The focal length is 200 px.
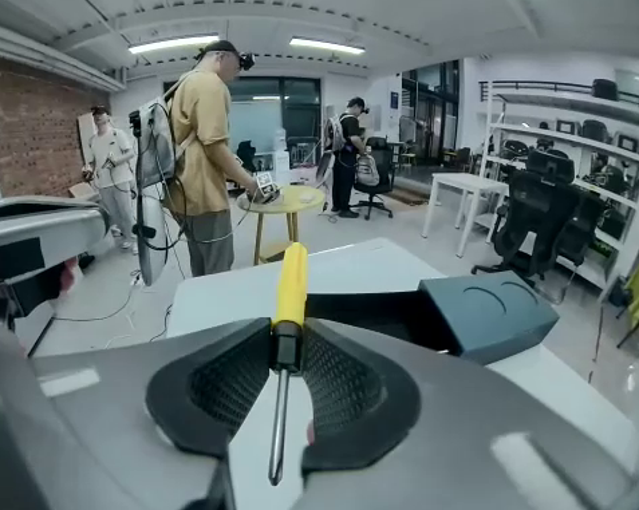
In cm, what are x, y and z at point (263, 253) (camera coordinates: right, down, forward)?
(-42.9, -0.5, 151.2)

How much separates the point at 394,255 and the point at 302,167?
4.564m

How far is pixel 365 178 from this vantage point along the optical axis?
271.1cm

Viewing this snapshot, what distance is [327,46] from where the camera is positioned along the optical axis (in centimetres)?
203.4

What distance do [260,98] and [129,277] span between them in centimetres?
428.6

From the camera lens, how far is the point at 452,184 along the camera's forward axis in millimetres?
1877

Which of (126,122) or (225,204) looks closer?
(225,204)

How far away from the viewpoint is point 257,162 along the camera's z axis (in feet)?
13.683

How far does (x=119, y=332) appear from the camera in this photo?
40.68 inches

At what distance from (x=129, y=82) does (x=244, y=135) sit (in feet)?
9.257

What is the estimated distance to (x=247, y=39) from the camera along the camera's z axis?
206.7 centimetres

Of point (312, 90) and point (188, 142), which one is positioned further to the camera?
point (312, 90)

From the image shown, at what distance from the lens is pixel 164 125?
566mm

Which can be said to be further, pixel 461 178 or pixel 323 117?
pixel 323 117

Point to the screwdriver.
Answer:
[290,279]

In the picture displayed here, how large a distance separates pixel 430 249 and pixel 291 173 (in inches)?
133.03

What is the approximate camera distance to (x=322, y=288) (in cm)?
45.0

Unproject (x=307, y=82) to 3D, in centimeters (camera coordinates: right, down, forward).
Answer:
(-16.1, -395.7, 366.1)
